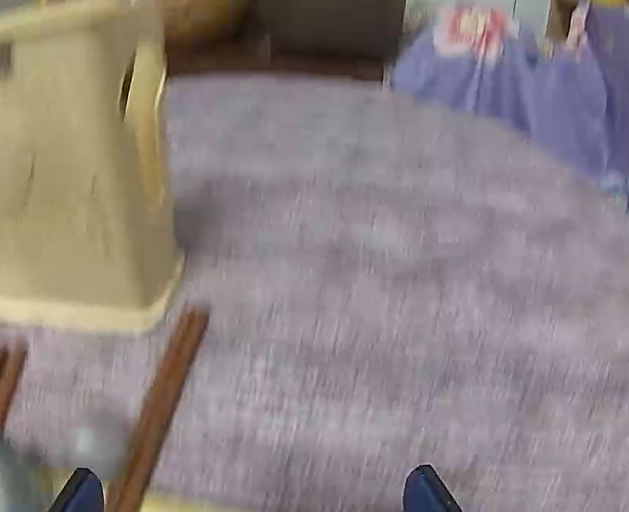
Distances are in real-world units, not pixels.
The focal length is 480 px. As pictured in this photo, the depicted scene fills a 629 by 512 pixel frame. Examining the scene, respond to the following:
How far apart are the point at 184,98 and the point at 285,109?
0.409ft

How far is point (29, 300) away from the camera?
22.2 centimetres

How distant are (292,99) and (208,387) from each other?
1.281 ft

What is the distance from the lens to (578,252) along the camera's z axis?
0.31 metres

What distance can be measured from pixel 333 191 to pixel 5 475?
0.28m

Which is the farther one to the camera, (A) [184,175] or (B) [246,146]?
(B) [246,146]

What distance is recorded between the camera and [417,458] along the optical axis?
0.583ft

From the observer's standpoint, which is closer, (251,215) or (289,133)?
(251,215)

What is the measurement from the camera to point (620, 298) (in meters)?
0.27

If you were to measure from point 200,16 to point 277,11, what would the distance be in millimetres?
148

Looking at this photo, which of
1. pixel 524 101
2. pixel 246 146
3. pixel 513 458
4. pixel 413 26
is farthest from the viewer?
pixel 413 26

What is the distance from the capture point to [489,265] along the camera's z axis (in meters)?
0.29

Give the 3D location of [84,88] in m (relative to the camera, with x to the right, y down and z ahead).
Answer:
(-0.079, -0.064, 0.150)

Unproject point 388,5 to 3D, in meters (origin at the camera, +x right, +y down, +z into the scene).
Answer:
(0.120, -0.384, 0.651)

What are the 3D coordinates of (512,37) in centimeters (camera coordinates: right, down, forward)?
(31.9, -35.8, 66.2)

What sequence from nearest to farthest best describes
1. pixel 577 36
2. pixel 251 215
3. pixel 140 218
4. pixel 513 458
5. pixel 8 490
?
pixel 8 490 → pixel 513 458 → pixel 140 218 → pixel 251 215 → pixel 577 36

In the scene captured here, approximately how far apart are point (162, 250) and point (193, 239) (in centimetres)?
5.9

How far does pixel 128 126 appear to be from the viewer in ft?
0.57

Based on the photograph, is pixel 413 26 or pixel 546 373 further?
pixel 413 26

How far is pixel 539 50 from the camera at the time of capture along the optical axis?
2.228 feet

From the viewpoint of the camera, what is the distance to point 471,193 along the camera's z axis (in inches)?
14.23

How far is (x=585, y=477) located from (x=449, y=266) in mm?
148

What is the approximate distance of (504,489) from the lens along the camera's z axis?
16.6 centimetres
